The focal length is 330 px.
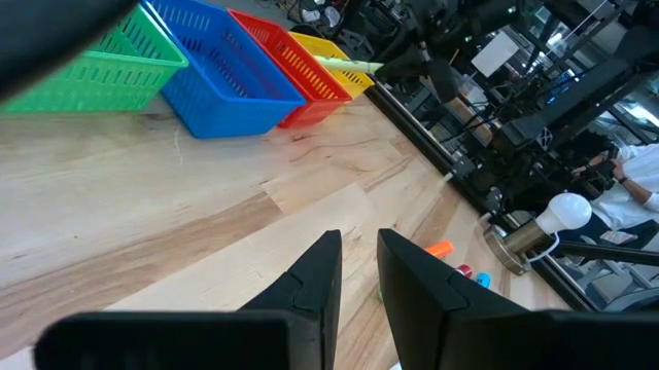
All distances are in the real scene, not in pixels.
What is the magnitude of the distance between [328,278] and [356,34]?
4783mm

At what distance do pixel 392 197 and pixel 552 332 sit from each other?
1.388ft

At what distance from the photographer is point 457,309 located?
2.31 inches

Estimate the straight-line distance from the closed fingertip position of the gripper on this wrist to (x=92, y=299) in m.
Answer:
0.14

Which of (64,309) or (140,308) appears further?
(140,308)

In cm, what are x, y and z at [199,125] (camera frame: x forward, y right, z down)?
(27.6, -11.0, -5.2)

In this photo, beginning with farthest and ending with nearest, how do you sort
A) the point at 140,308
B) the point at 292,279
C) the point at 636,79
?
the point at 636,79 > the point at 140,308 > the point at 292,279

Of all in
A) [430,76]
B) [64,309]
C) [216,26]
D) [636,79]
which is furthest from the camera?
[636,79]

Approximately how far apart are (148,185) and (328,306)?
204 mm

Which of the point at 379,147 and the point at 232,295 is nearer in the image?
the point at 232,295

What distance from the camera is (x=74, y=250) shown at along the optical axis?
6.67 inches

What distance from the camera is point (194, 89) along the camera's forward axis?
26.3cm

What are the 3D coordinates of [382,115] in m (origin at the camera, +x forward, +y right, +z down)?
(0.695, 0.106, -0.151)

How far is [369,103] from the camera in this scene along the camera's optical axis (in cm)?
69.3

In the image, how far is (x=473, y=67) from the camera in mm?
2223

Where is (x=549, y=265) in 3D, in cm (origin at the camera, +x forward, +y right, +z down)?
(65.1, 42.9, 15.3)

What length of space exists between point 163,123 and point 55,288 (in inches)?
6.10

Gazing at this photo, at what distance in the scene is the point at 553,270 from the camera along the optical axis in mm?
650

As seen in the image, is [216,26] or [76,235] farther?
[216,26]

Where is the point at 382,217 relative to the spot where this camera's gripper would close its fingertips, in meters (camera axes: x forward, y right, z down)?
(0.292, 0.051, 0.016)

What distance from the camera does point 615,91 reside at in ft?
1.75

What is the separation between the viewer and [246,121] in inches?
11.76

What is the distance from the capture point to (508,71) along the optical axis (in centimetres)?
210.3

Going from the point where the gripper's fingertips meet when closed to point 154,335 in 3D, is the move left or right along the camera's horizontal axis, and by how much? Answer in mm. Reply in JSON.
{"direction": "left", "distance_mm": 29}

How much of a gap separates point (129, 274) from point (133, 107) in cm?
14.1

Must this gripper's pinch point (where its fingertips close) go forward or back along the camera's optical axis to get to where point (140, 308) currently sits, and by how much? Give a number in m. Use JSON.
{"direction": "forward", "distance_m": 0.061}

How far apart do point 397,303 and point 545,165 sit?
636mm
